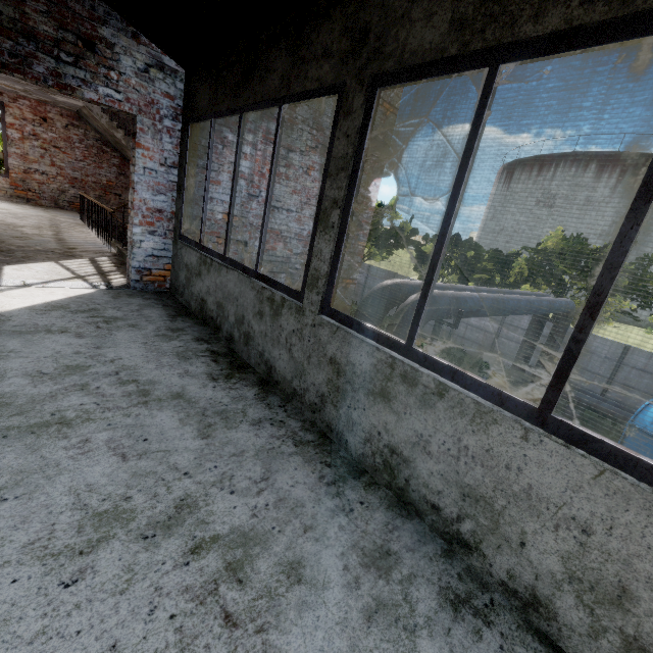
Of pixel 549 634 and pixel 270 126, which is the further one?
pixel 270 126

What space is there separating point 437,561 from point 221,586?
1.02 metres

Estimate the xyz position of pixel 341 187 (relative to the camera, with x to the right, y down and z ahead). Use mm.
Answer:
(99, -935, 2191)

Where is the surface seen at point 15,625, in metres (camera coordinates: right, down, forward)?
(-1.02, 0.98, 1.07)

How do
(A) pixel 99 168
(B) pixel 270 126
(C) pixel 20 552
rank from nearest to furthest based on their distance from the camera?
(C) pixel 20 552
(B) pixel 270 126
(A) pixel 99 168

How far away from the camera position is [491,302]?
301 inches

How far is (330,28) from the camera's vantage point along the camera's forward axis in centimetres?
221

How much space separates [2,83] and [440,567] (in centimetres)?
1420

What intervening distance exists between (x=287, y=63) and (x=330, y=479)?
308cm

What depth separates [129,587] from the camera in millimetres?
1240

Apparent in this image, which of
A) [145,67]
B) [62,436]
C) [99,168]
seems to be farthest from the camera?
[99,168]

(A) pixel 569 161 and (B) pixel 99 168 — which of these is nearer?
(B) pixel 99 168

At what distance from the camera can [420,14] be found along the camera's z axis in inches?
67.4

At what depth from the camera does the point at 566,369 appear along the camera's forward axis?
4.35 feet

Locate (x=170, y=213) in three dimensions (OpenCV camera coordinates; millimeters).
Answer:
(-2204, -1597, 4625)

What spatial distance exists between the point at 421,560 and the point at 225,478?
1.10 meters

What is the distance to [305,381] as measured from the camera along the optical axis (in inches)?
101

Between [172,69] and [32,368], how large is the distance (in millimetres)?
3889

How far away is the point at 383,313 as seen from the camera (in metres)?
6.45

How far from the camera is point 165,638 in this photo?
1121 millimetres

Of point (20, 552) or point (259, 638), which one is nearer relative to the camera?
point (259, 638)

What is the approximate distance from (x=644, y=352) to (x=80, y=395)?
70.0 feet

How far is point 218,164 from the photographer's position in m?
4.80
